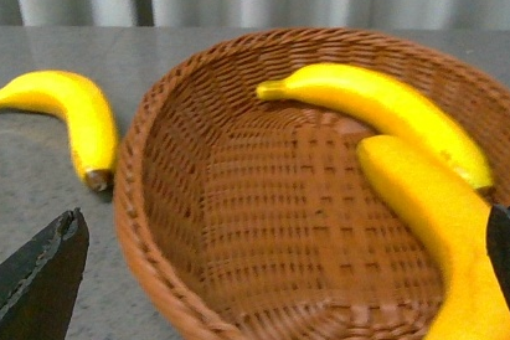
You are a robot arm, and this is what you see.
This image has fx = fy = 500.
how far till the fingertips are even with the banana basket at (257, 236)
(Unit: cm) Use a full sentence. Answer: Ignoring sideways offset, the banana basket is ahead of the fingertips along the gripper's axis by 14.4 centimetres.
